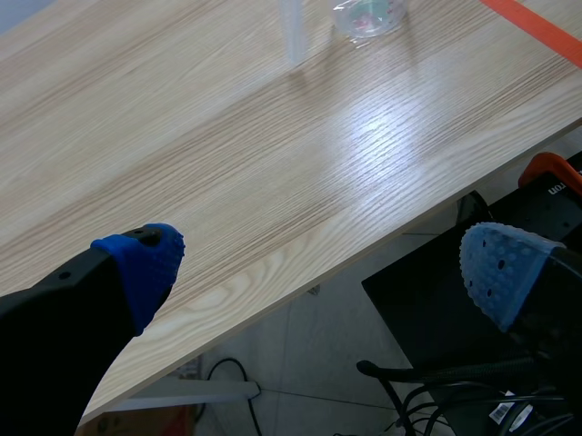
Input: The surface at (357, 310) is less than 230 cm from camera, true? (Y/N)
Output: Y.
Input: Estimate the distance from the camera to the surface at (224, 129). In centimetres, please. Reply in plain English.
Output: About 34.9 cm.
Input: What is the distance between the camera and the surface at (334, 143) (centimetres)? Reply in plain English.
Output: 31.0 cm or so.
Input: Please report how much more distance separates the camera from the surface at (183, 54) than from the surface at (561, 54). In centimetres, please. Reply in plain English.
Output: It's 12.3 cm deeper.
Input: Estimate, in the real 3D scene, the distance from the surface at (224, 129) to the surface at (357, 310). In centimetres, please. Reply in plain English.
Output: About 72.0 cm.
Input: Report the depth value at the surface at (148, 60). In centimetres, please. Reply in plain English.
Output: It's roughly 42.4 cm from the lens.
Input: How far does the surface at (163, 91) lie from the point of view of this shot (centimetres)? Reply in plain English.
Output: The surface at (163, 91) sits about 39.6 cm away.
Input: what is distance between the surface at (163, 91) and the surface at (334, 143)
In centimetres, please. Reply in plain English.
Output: Estimated: 21.4 cm.
